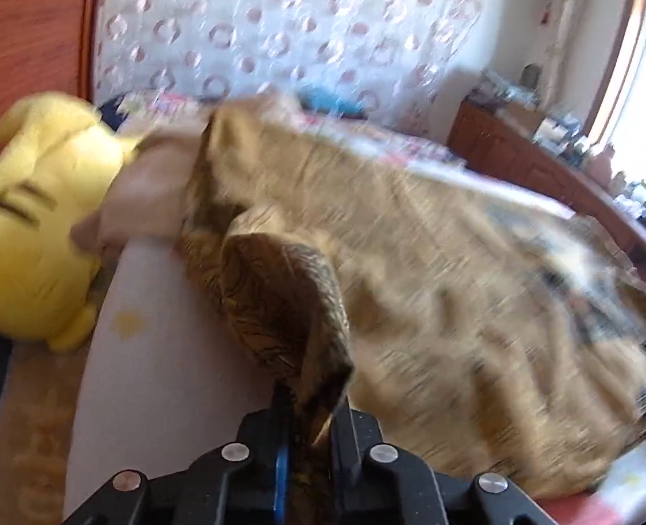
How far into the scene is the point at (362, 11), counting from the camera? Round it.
Its depth is about 1.60m.
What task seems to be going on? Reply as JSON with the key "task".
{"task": "moving or folding a brown patterned cloth on a bed"}
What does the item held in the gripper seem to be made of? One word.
Fabric
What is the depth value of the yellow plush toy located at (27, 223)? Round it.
Maybe 0.28m.
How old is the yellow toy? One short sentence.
I can't tell its age from the photo.
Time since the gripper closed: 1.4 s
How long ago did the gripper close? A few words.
1.4 s ago
